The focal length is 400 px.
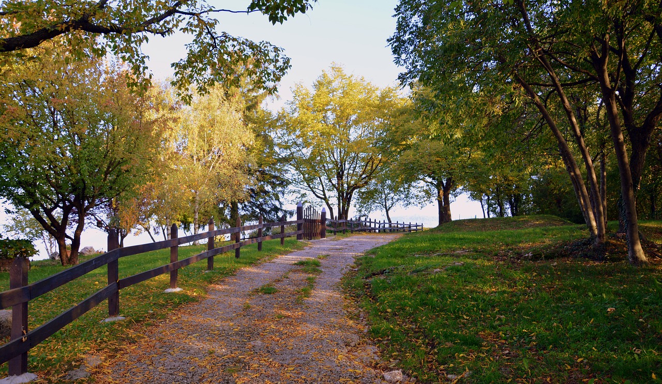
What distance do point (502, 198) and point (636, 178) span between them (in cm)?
3103

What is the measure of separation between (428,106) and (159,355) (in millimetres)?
8609

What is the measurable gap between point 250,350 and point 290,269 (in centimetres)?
609

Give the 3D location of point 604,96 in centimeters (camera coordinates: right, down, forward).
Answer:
(629, -219, 918)

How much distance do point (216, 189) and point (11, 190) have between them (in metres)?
10.1

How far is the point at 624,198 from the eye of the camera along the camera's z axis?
29.0ft

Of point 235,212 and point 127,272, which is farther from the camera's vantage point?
point 235,212

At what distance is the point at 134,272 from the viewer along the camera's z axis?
11.8 m

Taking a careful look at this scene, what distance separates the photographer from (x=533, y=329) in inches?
224

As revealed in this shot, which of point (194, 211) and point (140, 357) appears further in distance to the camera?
point (194, 211)

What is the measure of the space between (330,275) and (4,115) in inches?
493

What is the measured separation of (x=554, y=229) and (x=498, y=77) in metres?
10.7

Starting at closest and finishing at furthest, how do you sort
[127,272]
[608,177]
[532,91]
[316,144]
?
1. [532,91]
2. [127,272]
3. [608,177]
4. [316,144]

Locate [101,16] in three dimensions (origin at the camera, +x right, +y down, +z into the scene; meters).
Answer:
(-5.02, -3.83, 8.73)

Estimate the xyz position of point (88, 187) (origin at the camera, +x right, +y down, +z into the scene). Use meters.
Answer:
(-10.00, -0.17, 16.48)

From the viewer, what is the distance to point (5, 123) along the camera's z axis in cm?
1363

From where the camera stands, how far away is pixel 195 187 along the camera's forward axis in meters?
23.5

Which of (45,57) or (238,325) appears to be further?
(45,57)

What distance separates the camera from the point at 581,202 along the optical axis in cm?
1277

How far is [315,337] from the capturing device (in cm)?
599

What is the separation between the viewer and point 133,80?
11336mm

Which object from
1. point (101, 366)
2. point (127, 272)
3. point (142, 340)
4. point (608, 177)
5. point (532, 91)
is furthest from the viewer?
point (608, 177)

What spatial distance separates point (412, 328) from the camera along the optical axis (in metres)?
6.32
